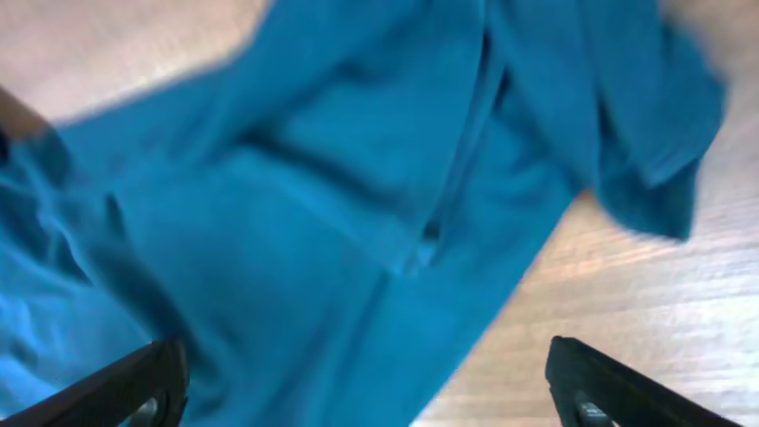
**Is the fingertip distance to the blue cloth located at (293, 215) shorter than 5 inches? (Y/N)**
N

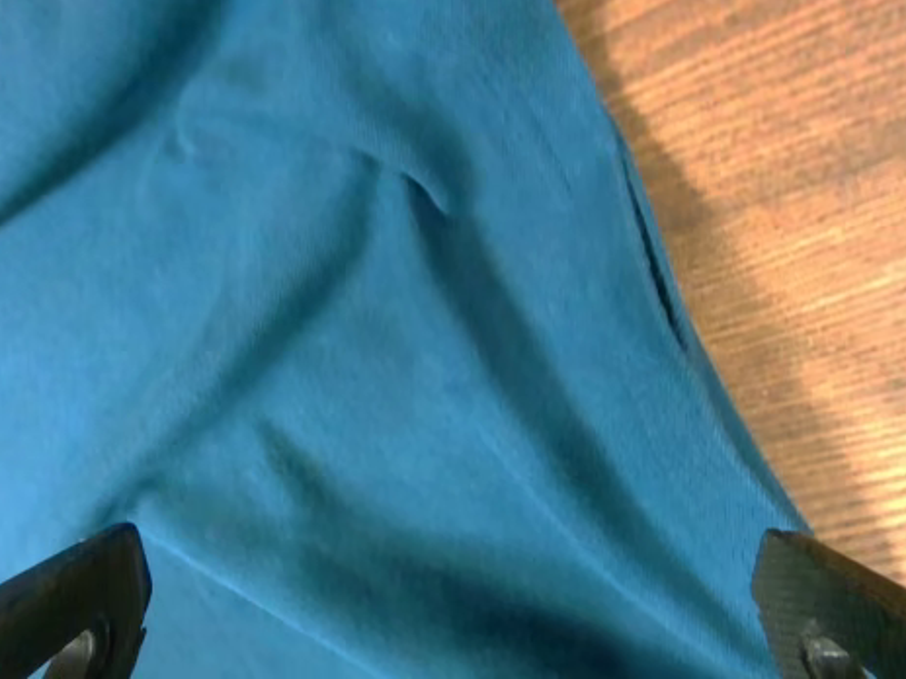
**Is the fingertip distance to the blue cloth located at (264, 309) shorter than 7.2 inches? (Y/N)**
Y

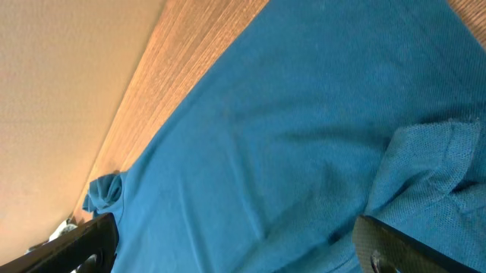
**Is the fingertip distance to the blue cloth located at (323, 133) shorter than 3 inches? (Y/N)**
N

